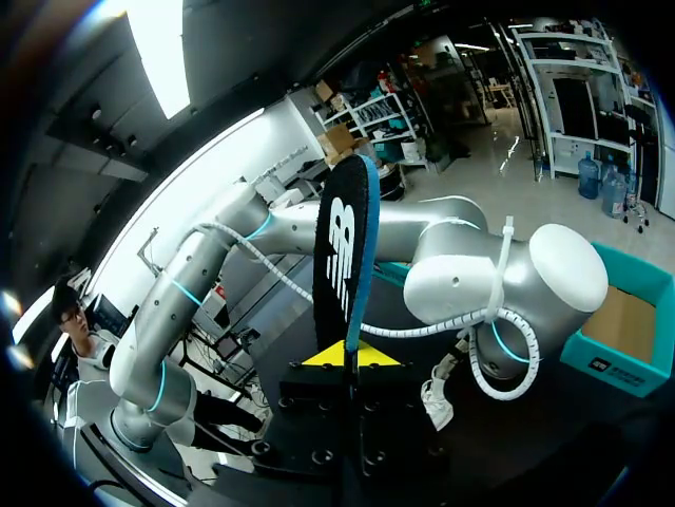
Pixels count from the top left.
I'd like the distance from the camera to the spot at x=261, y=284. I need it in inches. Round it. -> Around 55 inches.
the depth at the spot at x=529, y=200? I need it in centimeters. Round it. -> Around 172 centimeters.
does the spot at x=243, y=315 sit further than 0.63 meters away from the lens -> Yes.
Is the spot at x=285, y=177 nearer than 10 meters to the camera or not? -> Yes.
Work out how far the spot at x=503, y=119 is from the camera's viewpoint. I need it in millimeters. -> Around 3670 millimeters.
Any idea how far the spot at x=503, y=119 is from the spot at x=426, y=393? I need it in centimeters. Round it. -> Around 610 centimeters.
